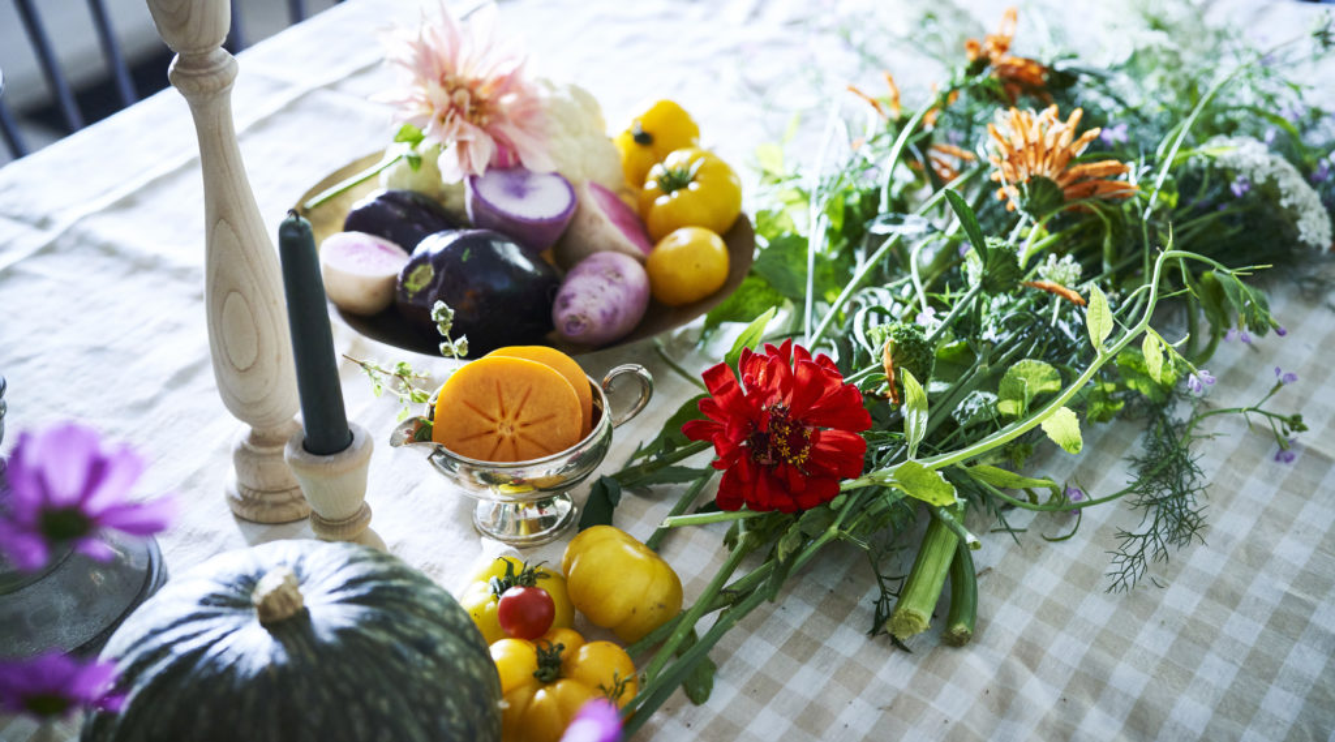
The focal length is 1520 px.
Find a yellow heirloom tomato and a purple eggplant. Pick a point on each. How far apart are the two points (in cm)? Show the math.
Yellow heirloom tomato: pixel (619, 582), depth ≈ 75.1 cm
Purple eggplant: pixel (479, 288), depth ≈ 90.4 cm
Offset across the image ≈ 17.7 cm
Depth offset = 90.4 − 75.1 = 15.3 cm
Straight-line distance = √(offset across the image² + depth offset²) = √(17.7² + 15.3²) = 23.4 cm
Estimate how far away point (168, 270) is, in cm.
105.4
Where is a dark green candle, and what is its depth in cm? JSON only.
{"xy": [313, 339], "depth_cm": 67.9}
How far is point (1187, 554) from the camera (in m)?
0.841
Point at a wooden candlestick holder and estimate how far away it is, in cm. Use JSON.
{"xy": [335, 488], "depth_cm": 74.0}
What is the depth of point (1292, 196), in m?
0.994
